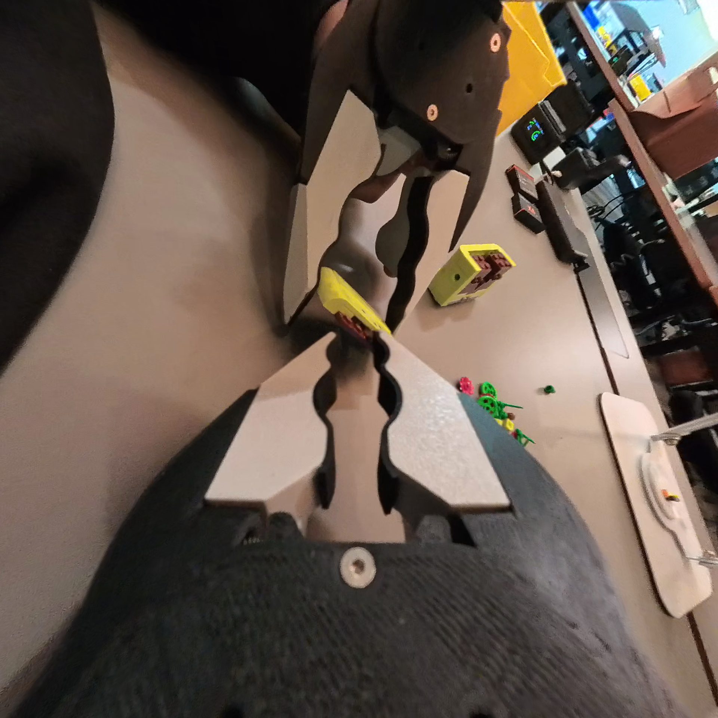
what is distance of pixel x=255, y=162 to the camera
7.7 in.

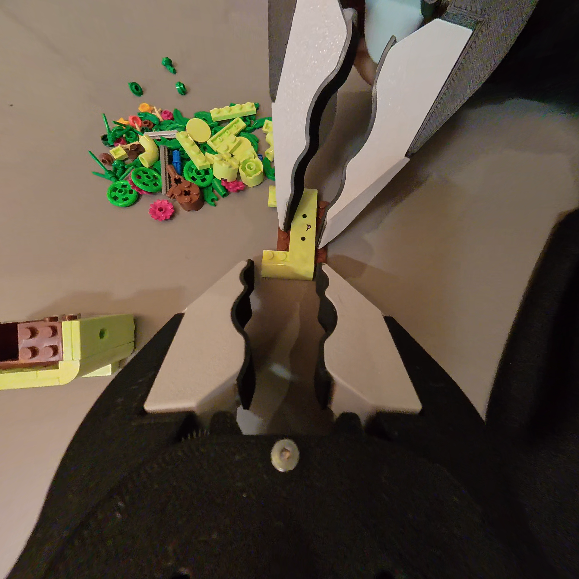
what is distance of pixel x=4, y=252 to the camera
5.8 in.

